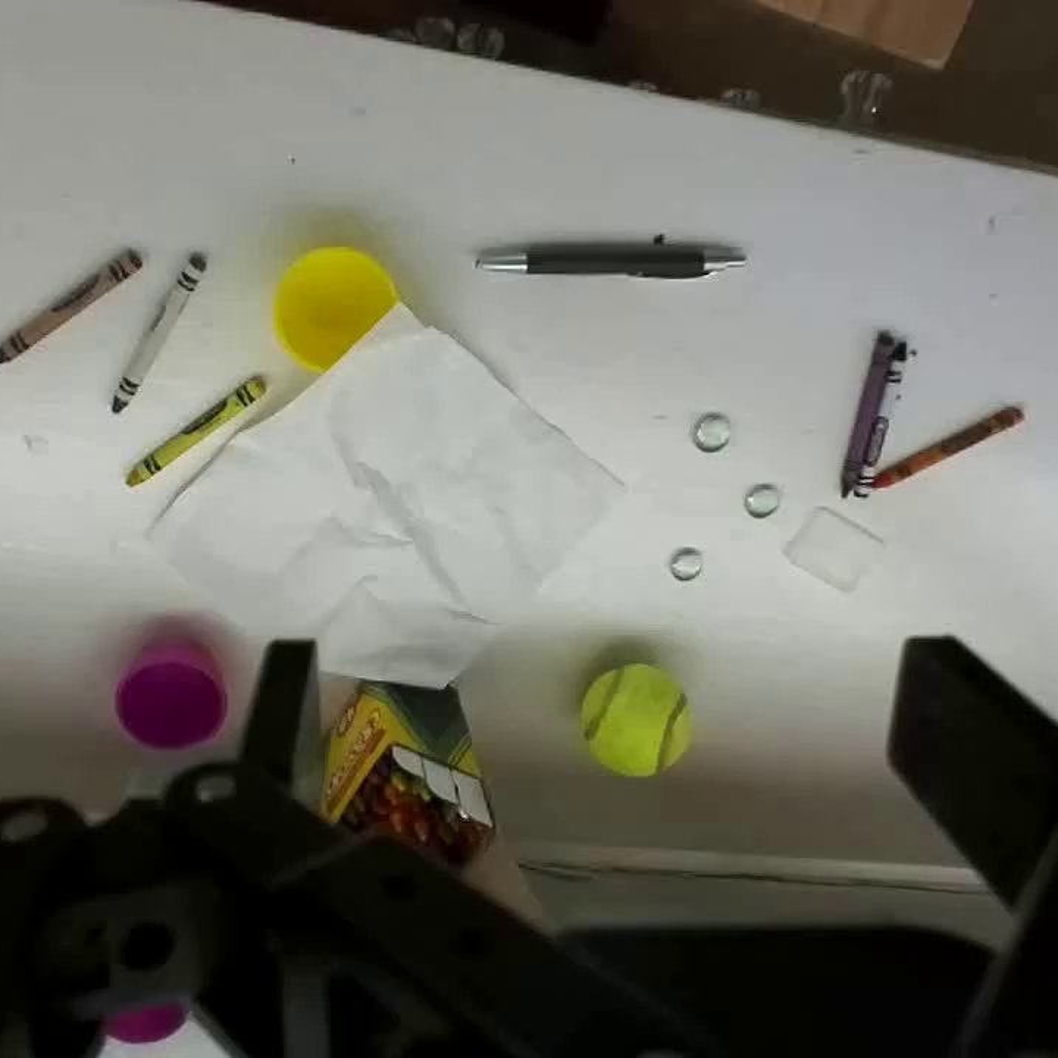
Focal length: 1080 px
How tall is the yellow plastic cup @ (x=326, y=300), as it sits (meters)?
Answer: 0.026
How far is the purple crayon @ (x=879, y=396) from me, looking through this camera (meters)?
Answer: 0.581
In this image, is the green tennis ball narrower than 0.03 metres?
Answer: no
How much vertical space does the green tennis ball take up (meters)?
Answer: 0.035
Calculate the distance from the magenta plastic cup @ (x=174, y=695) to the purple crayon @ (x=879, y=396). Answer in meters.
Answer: 0.413
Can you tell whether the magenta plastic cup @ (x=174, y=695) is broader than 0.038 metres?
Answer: yes
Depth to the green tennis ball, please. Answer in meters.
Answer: 0.627
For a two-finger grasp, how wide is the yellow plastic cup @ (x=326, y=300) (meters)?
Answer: 0.058
